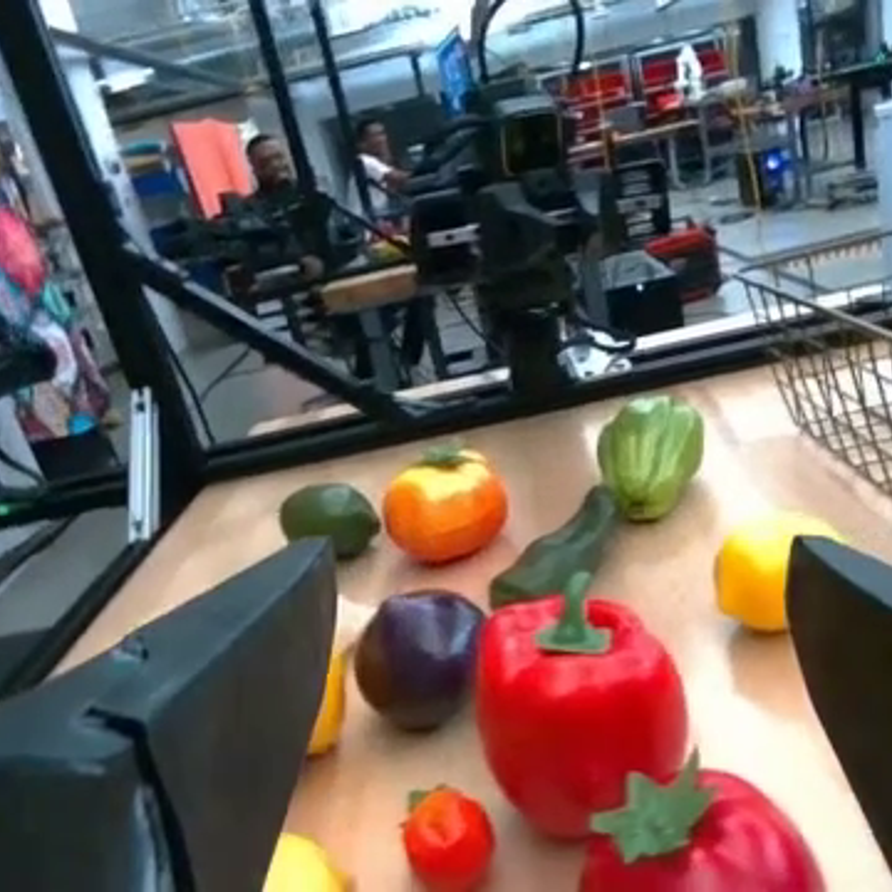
Prompt: you're the gripper. is the orange tomato at (444,506) less than 30 cm from your fingertips? Answer yes or no.
Response: No

Prompt: What's the left-right, up-down, front-back correction to get the jaws on the smaller red tomato at (449,838) (centimeters)? Reply in plain English.
Response: The fingertips need to go 2.4 cm left, 17.5 cm down and 12.2 cm forward.

Prompt: what's the side-to-side gap from the fingers to the red pepper at (581,717)
(Unit: centimeters) Reply in plain English.
Response: Just about 2.2 cm right.

Prompt: Where along the depth axis is the red pepper at (581,717), counting from the camera (centimeters)? Reply in plain English.
Response: Looks like 27.5 cm.

